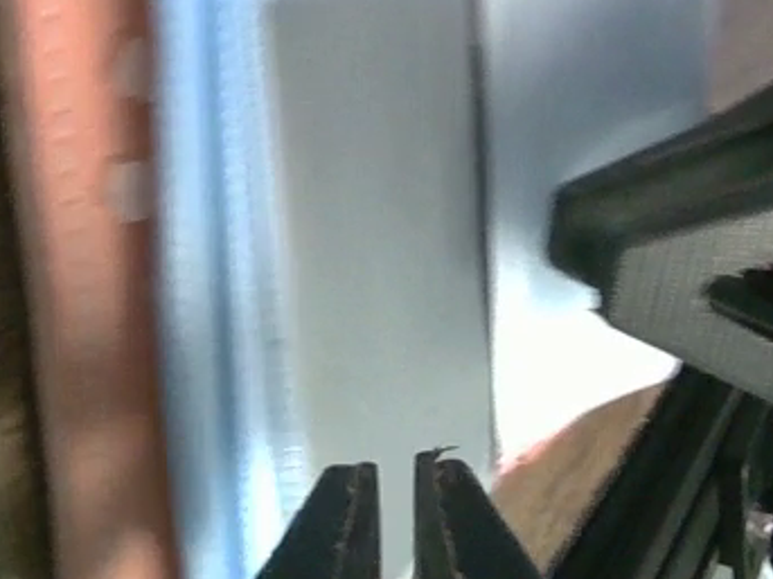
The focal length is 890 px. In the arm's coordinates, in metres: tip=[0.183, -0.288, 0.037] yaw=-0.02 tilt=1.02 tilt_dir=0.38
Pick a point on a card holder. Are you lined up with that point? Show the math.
Card holder: pixel (192, 321)
Where the gripper would land if lowered straight down: (271, 477)
Error right in the picture ≈ -0.011 m
Error up in the picture ≈ 0.021 m
Picture right, in the arm's axes = (cos(yaw), sin(yaw)) = (cos(-0.02), sin(-0.02)) = (1.000, -0.020)
Picture up, in the arm's axes = (-sin(yaw), cos(yaw)) = (0.020, 1.000)
Move = error right · picture right + error up · picture up = -0.011 · (1.000, -0.020) + 0.021 · (0.020, 1.000) = (-0.011, 0.021) m
New position = tip + move = (0.183, -0.288) + (-0.011, 0.021) = (0.172, -0.267) m
Length of the move = √((-0.011)² + 0.021²) = 0.024 m
Lined up (within 0.02 m)? 0.024 ≥ 0.02, so no
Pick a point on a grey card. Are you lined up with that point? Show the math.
Grey card: pixel (372, 208)
Where the gripper would land if lowered straight down: (271, 477)
Error right in the picture ≈ 0.021 m
Error up in the picture ≈ 0.029 m
Picture right, in the arm's axes = (cos(yaw), sin(yaw)) = (cos(-0.02), sin(-0.02)) = (1.000, -0.020)
Picture up, in the arm's axes = (-sin(yaw), cos(yaw)) = (0.020, 1.000)
Move = error right · picture right + error up · picture up = 0.021 · (1.000, -0.020) + 0.029 · (0.020, 1.000) = (0.022, 0.029) m
New position = tip + move = (0.183, -0.288) + (0.022, 0.029) = (0.205, -0.259) m
Length of the move = √(0.022² + 0.029²) = 0.036 m
Lined up (within 0.02 m)? 0.036 ≥ 0.02, so no
